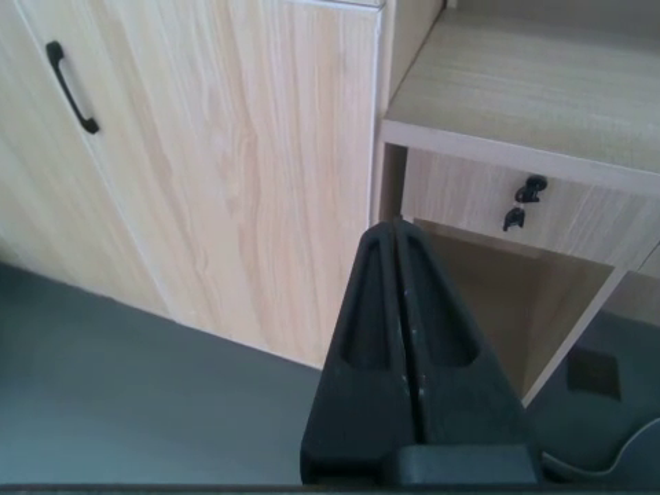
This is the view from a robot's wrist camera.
Input: I want to know how far the surface at (40, 290) is from the camera. Measure in centimetres. Number only.
Output: 116.1
Input: Compute the depth of the surface at (105, 326) in camera coordinates. Measure in centimetres. Number only.
Output: 109.3
Input: For this image, determine the depth of the surface at (508, 252). Measure in centimetres. Number only.
Output: 110.5
Input: Give the depth of the surface at (651, 314) relative to the camera. Measure in centimetres. Number only.
Output: 113.5
Input: The surface at (102, 424) — depth? Measure in centimetres. Number only.
Output: 94.7
Input: Depth estimate for the surface at (442, 70), please. Measure in centimetres. Number only.
Output: 56.6
Input: What's the z-distance of the surface at (623, 257) from the camera? Measure in centimetres. Number only.
Output: 53.6
